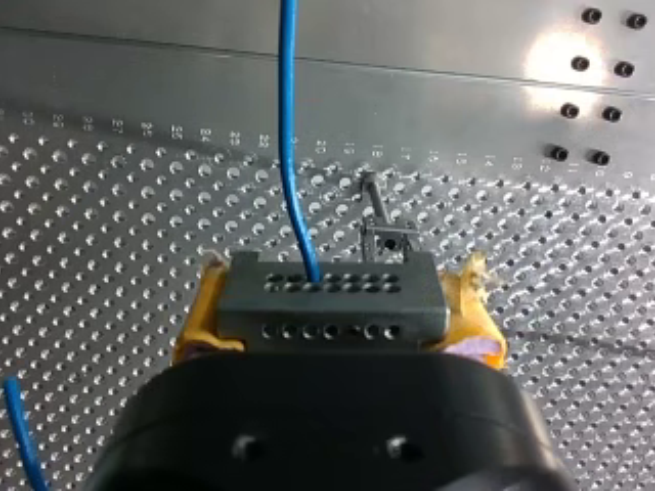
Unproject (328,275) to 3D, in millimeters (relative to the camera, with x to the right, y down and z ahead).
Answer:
(0, 6, 123)

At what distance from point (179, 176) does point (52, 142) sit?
0.088m

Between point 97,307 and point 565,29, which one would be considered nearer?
point 565,29

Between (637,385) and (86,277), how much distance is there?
17.68 inches

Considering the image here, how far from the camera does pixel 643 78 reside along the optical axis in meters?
0.417

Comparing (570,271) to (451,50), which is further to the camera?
(570,271)

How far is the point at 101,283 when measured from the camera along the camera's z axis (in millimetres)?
466

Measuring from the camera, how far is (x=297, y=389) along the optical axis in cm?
8.2

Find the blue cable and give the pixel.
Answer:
(285,144)

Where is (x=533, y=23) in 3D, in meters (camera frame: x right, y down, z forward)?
(0.134, -0.145, 0.403)

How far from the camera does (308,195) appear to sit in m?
0.443

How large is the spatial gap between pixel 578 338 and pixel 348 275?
0.421 meters

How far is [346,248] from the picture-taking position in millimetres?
459

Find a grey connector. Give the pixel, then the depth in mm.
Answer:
(328, 295), 118 mm

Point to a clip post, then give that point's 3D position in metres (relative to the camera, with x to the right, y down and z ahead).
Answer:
[387, 238], at (0.033, -0.004, 0.334)

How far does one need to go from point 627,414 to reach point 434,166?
0.906 feet

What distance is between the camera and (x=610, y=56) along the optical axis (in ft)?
1.350

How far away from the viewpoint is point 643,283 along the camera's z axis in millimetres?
472

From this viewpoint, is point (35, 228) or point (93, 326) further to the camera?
point (93, 326)

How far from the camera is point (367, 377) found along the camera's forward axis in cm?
8.4
